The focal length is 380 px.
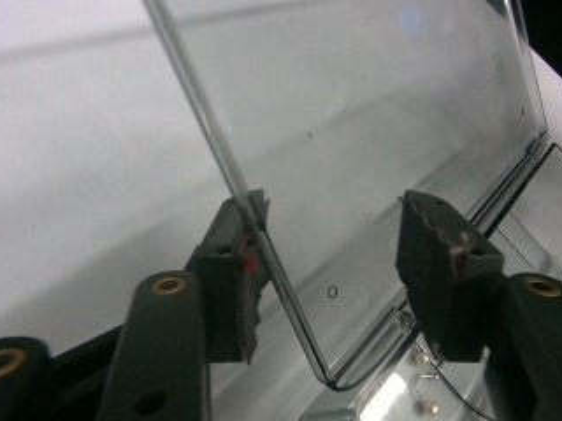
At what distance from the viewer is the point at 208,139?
6.28 inches

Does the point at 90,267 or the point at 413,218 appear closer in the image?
the point at 413,218

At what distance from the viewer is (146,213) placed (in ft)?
0.453

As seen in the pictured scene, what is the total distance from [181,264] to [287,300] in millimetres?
39

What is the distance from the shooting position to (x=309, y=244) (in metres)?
0.154

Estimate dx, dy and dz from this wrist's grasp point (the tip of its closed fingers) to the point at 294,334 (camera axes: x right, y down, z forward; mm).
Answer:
(-10, 35, 18)

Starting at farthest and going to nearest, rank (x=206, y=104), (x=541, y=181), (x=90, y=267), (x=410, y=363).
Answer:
1. (x=541, y=181)
2. (x=206, y=104)
3. (x=410, y=363)
4. (x=90, y=267)

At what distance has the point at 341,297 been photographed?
0.472 ft

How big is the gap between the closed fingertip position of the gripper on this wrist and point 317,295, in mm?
35

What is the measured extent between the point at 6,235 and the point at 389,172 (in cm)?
16.0

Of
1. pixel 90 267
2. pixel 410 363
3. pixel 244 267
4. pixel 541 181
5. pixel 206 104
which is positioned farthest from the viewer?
pixel 541 181

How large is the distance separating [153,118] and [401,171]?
12.3 centimetres

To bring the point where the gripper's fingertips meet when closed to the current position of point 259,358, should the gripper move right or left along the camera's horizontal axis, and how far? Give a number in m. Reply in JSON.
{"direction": "left", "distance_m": 0.022}

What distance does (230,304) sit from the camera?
7.2 centimetres

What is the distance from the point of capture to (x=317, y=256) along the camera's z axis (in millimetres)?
151

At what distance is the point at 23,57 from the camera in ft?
0.494

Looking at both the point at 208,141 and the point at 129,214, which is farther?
the point at 208,141

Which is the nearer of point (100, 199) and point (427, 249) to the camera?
point (427, 249)

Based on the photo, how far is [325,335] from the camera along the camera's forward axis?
0.429 feet

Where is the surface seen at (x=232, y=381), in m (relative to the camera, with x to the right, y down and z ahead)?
(-0.015, 0.054, 0.121)

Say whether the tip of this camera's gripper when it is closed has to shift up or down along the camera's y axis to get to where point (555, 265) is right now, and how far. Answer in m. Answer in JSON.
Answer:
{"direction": "down", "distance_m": 0.024}

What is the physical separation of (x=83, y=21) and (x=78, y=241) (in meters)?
0.105

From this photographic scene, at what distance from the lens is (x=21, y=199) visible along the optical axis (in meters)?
0.125

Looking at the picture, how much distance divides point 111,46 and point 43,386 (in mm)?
155

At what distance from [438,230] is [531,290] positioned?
0.020m

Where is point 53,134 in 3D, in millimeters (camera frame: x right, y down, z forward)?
(-82, -27, 140)

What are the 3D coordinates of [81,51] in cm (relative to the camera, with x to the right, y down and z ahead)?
(-8.3, -6.6, 16.2)
